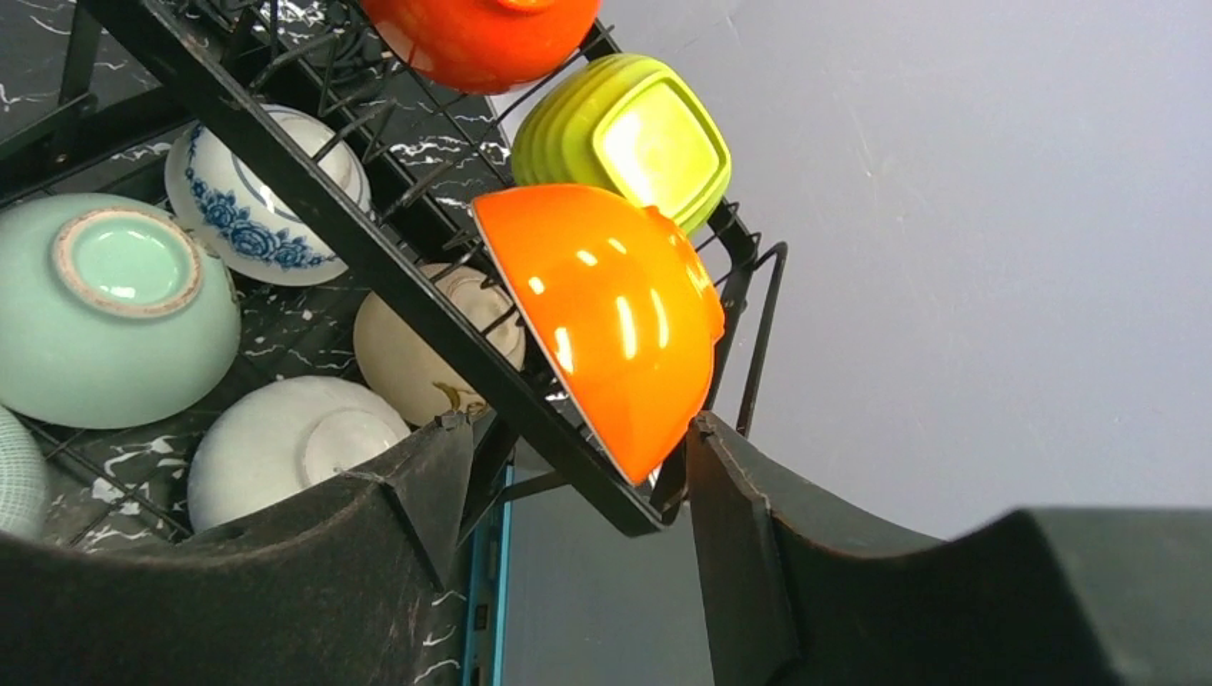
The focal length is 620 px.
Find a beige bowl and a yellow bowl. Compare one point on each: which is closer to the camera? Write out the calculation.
Beige bowl: pixel (410, 375), depth ~ 38.2 cm
Yellow bowl: pixel (616, 135), depth ~ 26.8 cm
Comparison: 26.8 < 38.2
Closer: yellow bowl
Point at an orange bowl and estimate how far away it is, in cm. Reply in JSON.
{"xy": [599, 265], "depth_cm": 18.5}
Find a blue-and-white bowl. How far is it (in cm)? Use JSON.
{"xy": [225, 206], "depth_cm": 33.8}
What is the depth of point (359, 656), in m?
0.080
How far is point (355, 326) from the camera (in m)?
0.403
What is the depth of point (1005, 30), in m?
0.401
